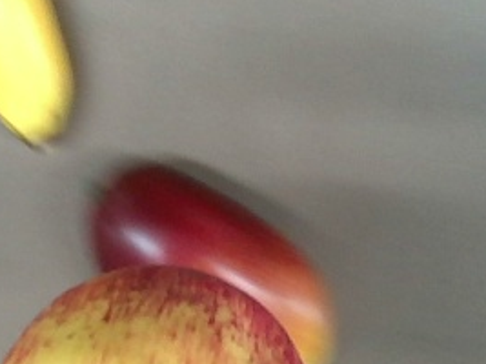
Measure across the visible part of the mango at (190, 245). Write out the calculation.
Real span: about 11.3 cm
Endpoints: (98, 198), (332, 319)
Span in pixels = sqrt((332 - 98)^2 + (319 - 198)^2) = 263 px
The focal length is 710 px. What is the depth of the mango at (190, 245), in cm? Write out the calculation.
Distance from the camera = focal length * real span / span in pixels = 710 * 11.3 / 263 = 30.5 cm
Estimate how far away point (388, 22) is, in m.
0.301
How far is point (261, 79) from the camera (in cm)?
31.0
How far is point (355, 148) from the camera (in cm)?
31.8
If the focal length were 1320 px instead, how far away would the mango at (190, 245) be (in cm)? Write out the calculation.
Distance from the camera = focal length * real span / span in pixels = 1320 * 11.3 / 263 = 56.7 cm
